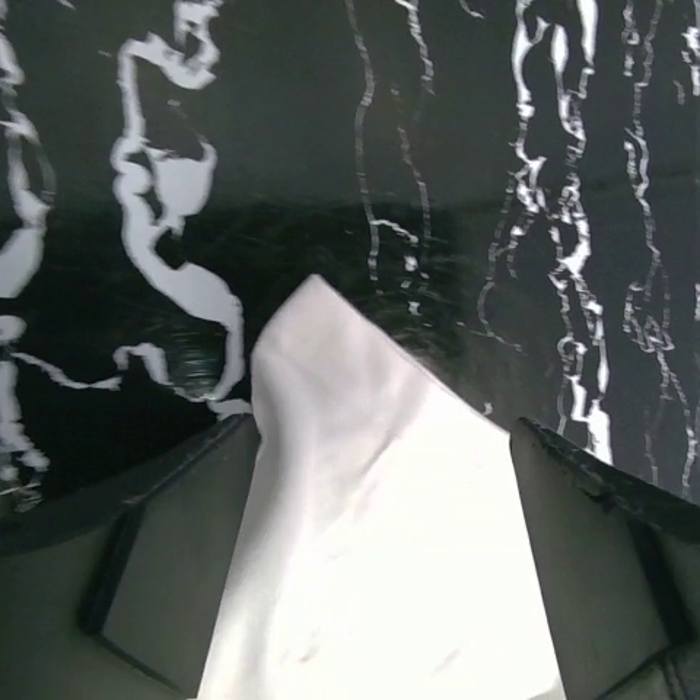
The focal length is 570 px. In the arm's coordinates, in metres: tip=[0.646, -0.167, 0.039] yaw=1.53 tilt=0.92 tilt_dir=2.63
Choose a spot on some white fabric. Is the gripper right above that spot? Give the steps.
White fabric: pixel (381, 579)
Spot straight below the gripper: (351, 419)
Offset right in the image ≈ 0.012 m
Offset up in the image ≈ -0.052 m
Image right, in the arm's axes = (cos(yaw), sin(yaw)) = (cos(1.53), sin(1.53)) = (0.041, 0.999)
Image up, in the arm's axes = (-sin(yaw), cos(yaw)) = (-0.999, 0.041)
Move = offset right × image right + offset up × image up = 0.012 × (0.041, 0.999) + (-0.052) × (-0.999, 0.041) = (0.052, 0.010) m
Goal = tip + move = (0.646, -0.167) + (0.052, 0.010) = (0.698, -0.157) m
Distance to move = √(0.052² + 0.010²) = 0.053 m
Lined up (within 0.02 m)? 0.053 ≥ 0.02, so no
